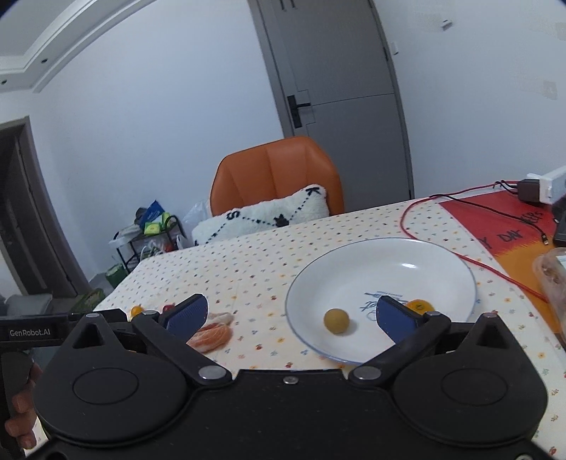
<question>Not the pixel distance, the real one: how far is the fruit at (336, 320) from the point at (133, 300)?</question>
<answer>Approx. 392 mm.</answer>
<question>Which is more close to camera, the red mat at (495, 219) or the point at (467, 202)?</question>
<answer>The red mat at (495, 219).</answer>
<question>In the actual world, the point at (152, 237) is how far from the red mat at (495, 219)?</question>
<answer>Approx. 2127 mm.</answer>
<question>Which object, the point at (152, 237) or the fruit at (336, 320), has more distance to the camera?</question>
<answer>The point at (152, 237).</answer>
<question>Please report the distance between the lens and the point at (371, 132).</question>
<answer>Approx. 1727 mm.</answer>
